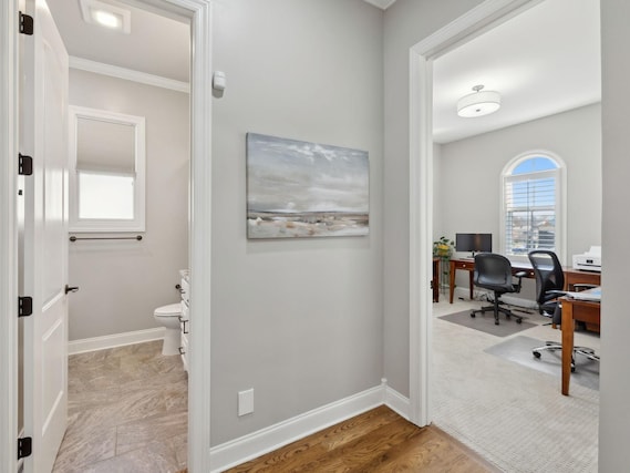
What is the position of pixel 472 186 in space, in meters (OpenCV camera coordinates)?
(2.94, -0.93, 5.76)

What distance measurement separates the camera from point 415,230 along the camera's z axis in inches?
77.1

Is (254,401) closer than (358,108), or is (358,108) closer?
(254,401)

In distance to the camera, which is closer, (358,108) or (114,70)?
(358,108)

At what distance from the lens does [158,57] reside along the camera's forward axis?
2.91 m

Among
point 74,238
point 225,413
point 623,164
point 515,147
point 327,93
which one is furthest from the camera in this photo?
point 515,147

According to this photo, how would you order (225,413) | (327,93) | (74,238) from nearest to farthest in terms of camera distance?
1. (225,413)
2. (327,93)
3. (74,238)

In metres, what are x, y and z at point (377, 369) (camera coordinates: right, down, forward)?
(0.44, 0.95, 2.18)

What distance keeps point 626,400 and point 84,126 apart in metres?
4.25

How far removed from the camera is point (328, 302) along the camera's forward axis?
1.97 m

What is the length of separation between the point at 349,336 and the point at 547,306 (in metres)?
2.52

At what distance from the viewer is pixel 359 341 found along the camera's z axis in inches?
82.8

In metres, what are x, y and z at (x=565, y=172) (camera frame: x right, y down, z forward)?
(3.67, -0.94, 4.55)

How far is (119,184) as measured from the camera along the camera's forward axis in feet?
10.4

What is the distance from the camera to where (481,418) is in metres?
2.07

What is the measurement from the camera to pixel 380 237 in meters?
2.19

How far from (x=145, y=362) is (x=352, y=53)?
313 centimetres

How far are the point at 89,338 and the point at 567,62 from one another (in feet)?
18.4

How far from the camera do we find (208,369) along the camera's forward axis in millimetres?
1520

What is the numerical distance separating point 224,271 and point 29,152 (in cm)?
96

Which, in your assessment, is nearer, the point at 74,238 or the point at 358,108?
the point at 358,108

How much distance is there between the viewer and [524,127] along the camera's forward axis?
496cm

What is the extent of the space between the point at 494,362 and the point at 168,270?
3530 millimetres
